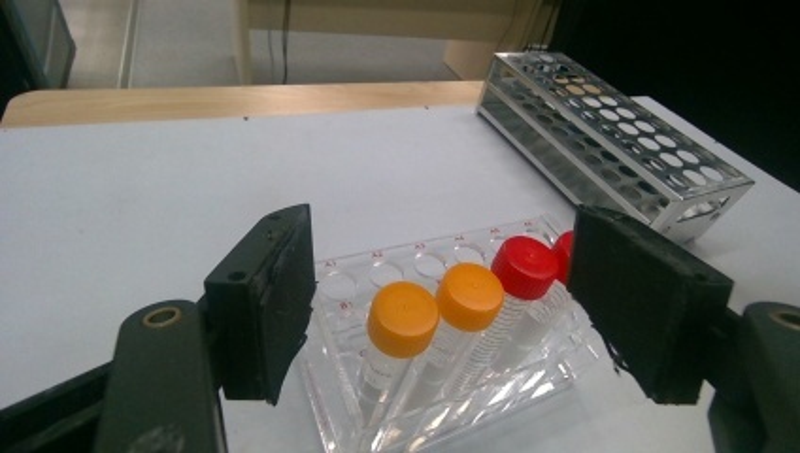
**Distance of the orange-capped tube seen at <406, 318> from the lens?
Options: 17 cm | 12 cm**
12 cm

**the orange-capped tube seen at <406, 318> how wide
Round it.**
2 cm

